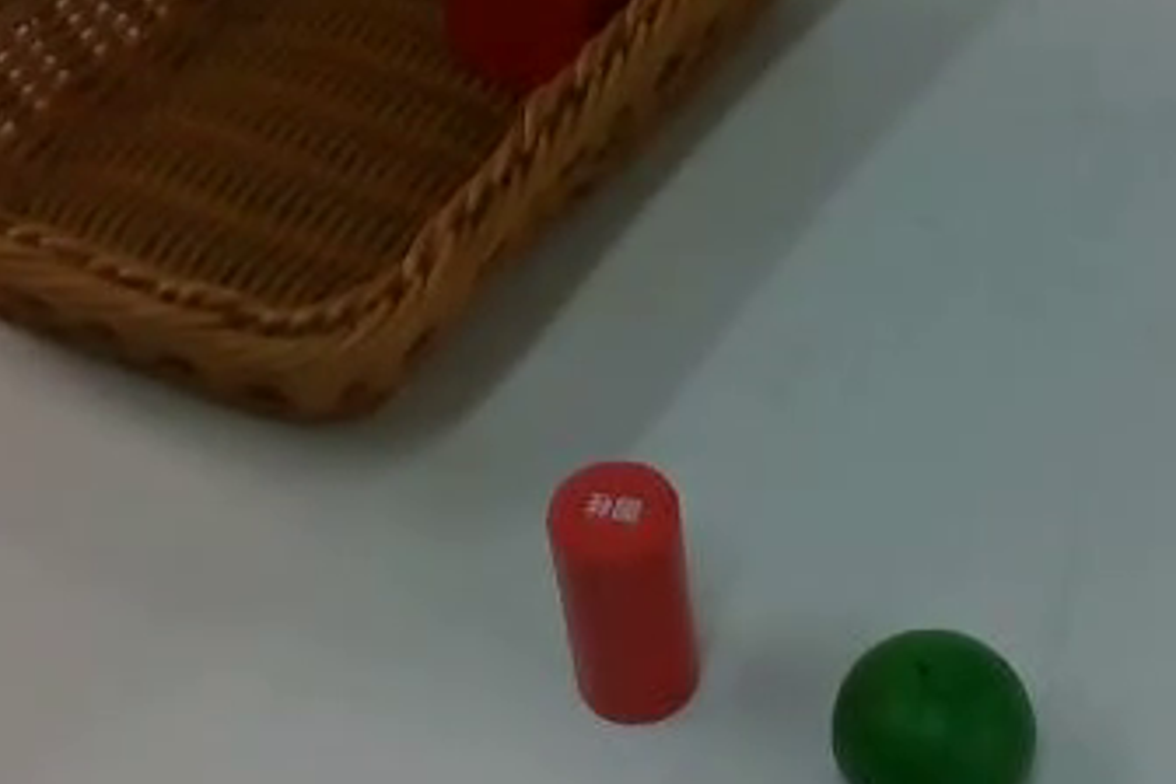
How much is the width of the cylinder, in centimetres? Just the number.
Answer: 2.7
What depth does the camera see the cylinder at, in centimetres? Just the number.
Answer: 44.4
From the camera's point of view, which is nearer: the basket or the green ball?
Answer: green ball
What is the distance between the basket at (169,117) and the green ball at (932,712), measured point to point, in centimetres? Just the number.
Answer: 32.2
